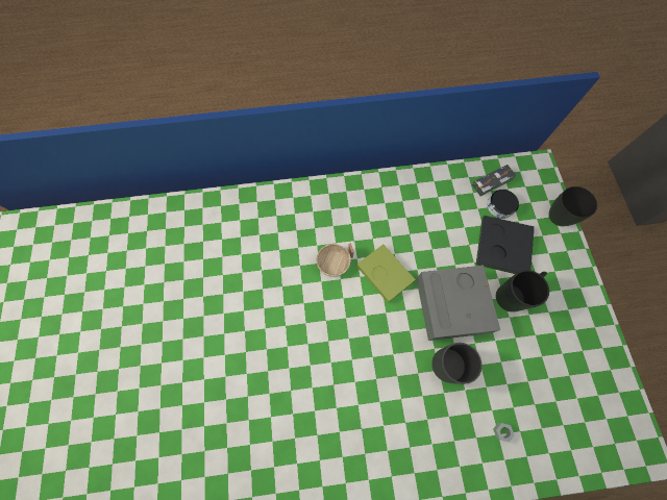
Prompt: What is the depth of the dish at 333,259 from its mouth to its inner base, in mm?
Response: 30

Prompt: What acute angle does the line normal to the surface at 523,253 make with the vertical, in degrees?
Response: 0

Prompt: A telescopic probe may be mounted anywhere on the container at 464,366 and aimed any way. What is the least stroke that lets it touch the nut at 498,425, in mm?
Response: 130

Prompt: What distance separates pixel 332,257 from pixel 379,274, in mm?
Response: 145

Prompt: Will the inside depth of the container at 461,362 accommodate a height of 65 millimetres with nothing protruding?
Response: Yep

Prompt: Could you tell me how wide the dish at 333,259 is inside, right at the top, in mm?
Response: 90

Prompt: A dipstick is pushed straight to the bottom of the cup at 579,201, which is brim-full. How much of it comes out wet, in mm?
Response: 92

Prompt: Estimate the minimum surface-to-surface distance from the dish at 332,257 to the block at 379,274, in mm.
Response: 20

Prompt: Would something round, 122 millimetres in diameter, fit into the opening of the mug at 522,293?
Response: Nope

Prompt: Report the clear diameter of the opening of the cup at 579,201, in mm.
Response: 95

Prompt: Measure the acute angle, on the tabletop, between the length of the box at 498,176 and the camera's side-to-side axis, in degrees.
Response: 28

